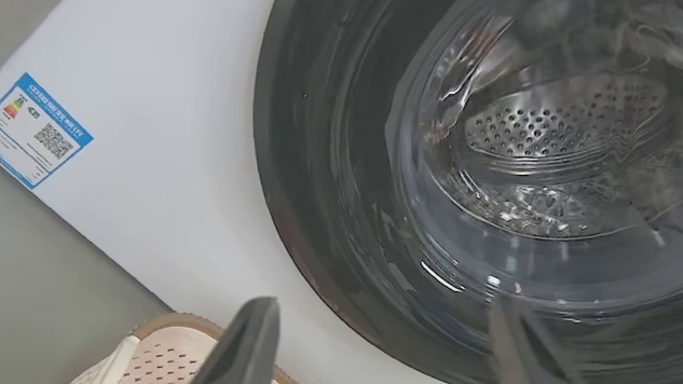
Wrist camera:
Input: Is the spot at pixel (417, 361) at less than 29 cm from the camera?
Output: nope
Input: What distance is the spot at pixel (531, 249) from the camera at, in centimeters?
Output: Depth: 48.5 cm.
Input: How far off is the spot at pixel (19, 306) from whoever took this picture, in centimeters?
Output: 50.4 cm or so.
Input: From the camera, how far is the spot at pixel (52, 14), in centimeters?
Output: The camera is 41.7 cm from the spot at pixel (52, 14).
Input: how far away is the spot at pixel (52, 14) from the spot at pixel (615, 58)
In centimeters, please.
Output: My estimate is 41.9 cm.
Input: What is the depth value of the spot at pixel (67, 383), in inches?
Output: About 19.9 in from the camera.
